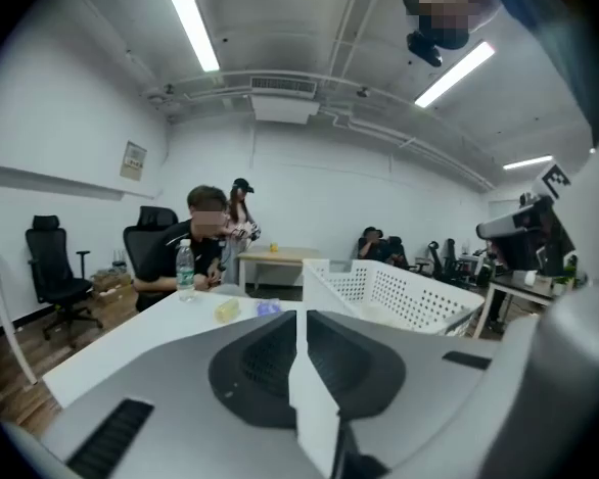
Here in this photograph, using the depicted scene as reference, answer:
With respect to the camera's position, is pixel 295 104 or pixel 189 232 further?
pixel 295 104

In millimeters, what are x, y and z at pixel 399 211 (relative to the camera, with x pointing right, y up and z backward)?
(1949, 535, -2707)

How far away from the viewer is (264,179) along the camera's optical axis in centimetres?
243.3

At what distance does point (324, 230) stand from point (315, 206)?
16.79 inches

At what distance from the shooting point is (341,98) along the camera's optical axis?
6.167ft

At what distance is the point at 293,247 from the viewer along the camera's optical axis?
2.51 meters

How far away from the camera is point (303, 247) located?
8.468 feet

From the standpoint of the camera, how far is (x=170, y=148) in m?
2.17

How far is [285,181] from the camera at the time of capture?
247.3cm

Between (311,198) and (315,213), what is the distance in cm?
26.7

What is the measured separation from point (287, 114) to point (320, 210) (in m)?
1.66

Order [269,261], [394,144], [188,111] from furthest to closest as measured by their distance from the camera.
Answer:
[394,144] → [188,111] → [269,261]

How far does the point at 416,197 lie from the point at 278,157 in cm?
286.4

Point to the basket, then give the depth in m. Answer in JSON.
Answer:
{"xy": [397, 293], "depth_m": 0.369}

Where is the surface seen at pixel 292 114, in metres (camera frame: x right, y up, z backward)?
(-0.102, 1.954, -2.027)

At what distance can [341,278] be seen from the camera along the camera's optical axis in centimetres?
46.4

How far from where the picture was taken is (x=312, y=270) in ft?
1.09

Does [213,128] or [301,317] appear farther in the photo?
[213,128]
